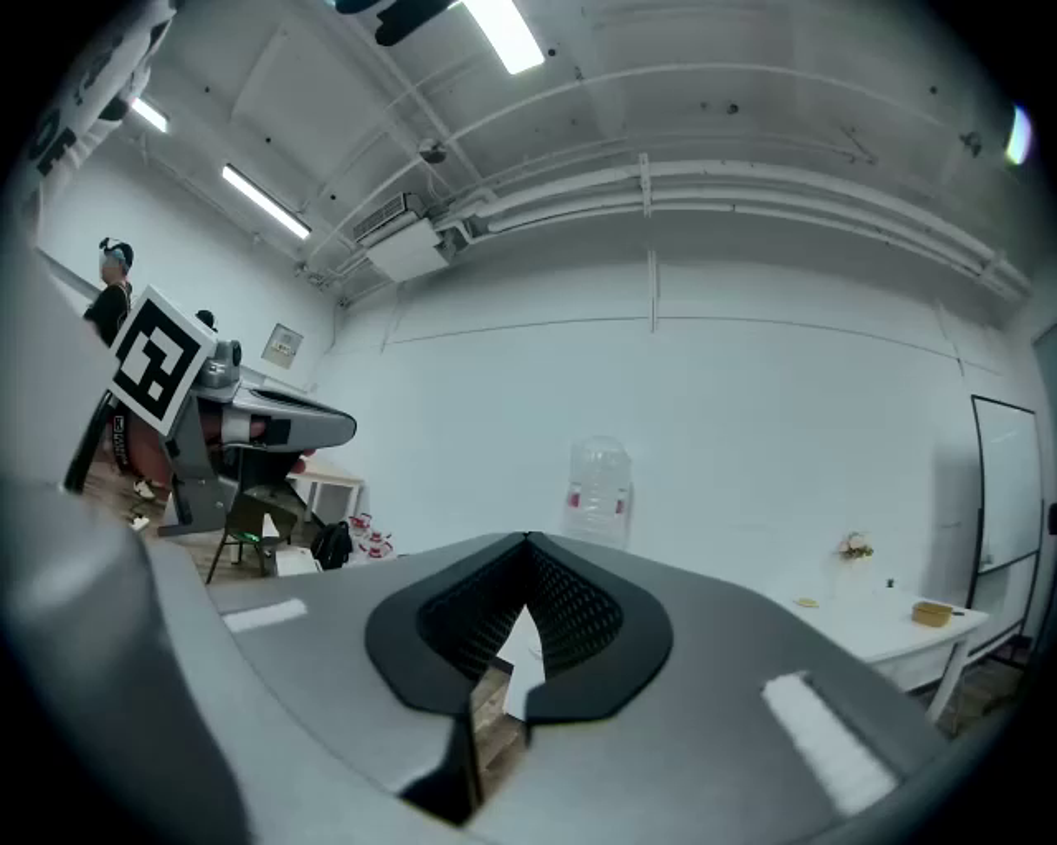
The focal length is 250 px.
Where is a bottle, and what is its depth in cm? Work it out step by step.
Pixel: (600, 467)
Edges: (568, 488), (627, 494)
Size in pixels = sqrt((627 - 568)^2 + (494 - 488)^2) = 59 px
Physical size ≈ 23.7 cm
Distance from the camera = focal length * physical size / size in pixels = 250 * 23.7 / 59 = 100.4 cm
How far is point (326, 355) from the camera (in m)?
3.160
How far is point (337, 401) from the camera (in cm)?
251.8
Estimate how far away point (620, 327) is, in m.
1.360
